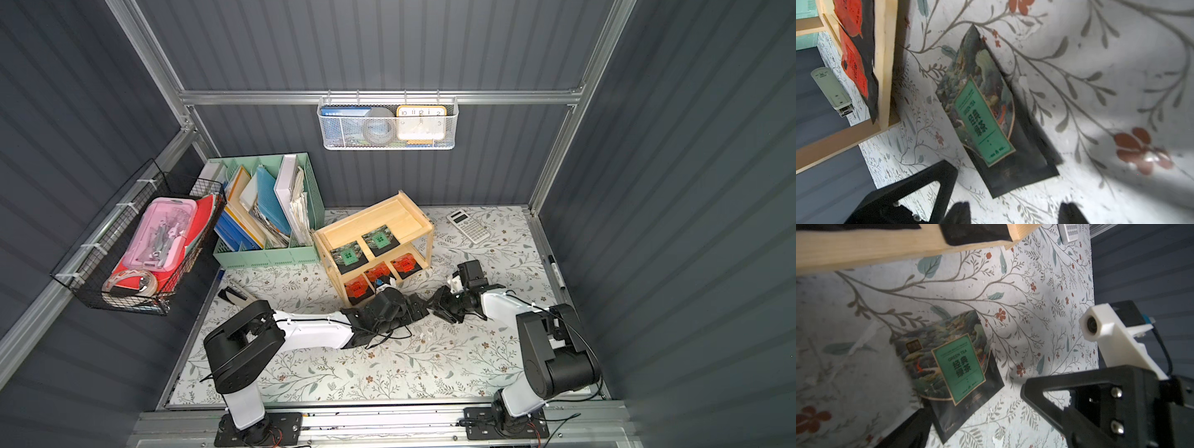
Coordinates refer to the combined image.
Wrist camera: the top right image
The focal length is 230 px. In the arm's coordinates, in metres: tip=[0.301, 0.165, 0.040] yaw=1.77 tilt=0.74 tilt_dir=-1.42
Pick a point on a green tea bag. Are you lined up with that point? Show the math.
Green tea bag: pixel (993, 124)
Where the gripper would land if lowered vertically: (1062, 167)
Offset right in the image ≈ -0.045 m
Offset up in the image ≈ 0.007 m
Image right, in the arm's axes = (cos(yaw), sin(yaw)) = (cos(1.77), sin(1.77)) = (-0.198, 0.980)
Image up, in the arm's axes = (-sin(yaw), cos(yaw)) = (-0.980, -0.198)
Move = offset right × image right + offset up × image up = -0.045 × (-0.198, 0.980) + 0.007 × (-0.980, -0.198) = (0.002, -0.045) m
New position = tip + move = (0.301, 0.165) + (0.002, -0.045) = (0.303, 0.120) m
Length of the move = √(0.002² + (-0.045)²) = 0.045 m
Lined up (within 0.02 m)? 0.045 ≥ 0.02, so no
